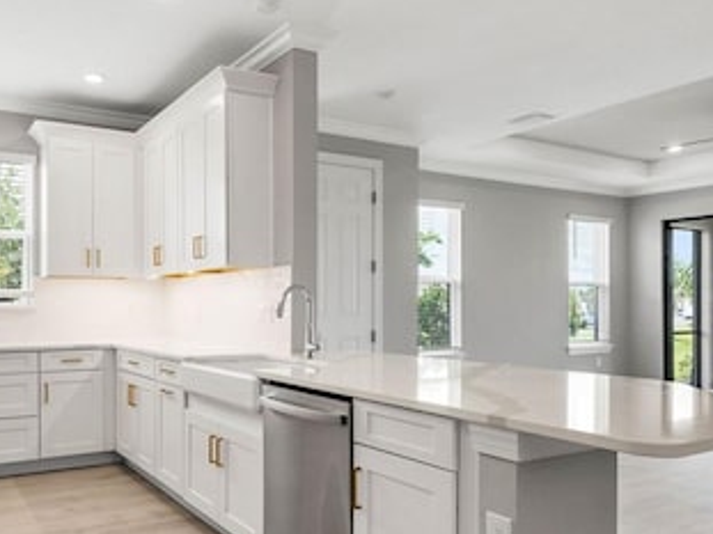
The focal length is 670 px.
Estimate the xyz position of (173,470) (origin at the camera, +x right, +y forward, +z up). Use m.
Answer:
(-1.07, 3.67, -1.18)

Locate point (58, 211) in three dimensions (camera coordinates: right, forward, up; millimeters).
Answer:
(-2198, 4691, 401)

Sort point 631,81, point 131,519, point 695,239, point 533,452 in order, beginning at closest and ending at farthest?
point 533,452 → point 131,519 → point 631,81 → point 695,239

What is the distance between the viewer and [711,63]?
4678 millimetres

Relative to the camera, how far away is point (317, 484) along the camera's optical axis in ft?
8.01

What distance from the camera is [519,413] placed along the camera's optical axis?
68.2 inches

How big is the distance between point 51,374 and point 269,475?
2.42 metres

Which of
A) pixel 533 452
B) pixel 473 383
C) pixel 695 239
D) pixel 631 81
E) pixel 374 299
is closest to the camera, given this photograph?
pixel 533 452

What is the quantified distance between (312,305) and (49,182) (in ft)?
7.78

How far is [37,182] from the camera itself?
488cm

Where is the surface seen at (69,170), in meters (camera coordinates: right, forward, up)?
(-2.13, 4.75, 0.71)

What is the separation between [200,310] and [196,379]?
5.31 ft

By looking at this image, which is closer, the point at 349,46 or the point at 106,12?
the point at 106,12

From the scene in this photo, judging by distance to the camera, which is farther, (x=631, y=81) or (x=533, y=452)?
(x=631, y=81)

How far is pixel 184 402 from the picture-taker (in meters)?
3.56

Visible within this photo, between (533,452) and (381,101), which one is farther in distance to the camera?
(381,101)

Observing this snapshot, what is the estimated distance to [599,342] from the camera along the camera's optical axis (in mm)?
8839

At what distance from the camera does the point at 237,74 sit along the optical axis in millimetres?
3821

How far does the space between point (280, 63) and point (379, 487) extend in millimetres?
2630

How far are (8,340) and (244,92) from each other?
267 centimetres

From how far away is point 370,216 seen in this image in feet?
20.1

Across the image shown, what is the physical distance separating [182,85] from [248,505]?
3028mm

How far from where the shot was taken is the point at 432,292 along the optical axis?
732cm
